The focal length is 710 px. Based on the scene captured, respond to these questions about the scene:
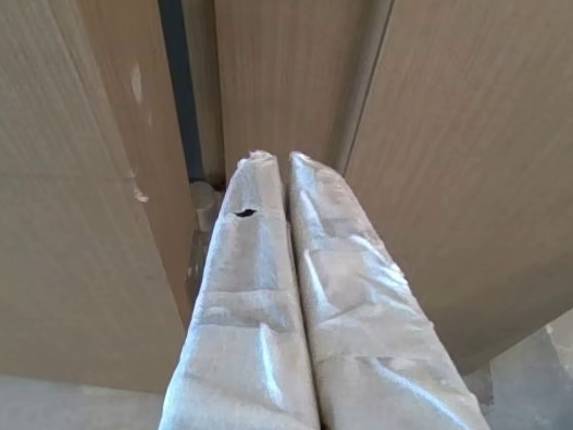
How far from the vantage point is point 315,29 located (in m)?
0.259

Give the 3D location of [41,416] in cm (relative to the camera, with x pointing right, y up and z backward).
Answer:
(-23.4, -19.2, -66.0)

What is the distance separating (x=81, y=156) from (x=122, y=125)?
2.3 centimetres

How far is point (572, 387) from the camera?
72.3 centimetres

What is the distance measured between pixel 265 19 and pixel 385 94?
0.055 meters

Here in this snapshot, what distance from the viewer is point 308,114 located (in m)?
0.311

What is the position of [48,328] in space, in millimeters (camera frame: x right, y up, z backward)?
(-159, -75, -460)

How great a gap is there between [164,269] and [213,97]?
85 millimetres

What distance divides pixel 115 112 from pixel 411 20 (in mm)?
101

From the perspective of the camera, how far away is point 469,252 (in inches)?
16.62

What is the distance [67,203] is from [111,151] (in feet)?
0.170

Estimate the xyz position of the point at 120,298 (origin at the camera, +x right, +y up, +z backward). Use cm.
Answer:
(-9.2, -4.6, -38.7)

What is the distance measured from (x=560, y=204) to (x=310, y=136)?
12.7cm

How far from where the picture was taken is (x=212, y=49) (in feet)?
0.898

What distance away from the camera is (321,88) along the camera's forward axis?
29.2 cm

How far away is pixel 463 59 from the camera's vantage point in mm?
255

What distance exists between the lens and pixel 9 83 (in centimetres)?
19.6

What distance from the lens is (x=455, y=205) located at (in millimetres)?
367
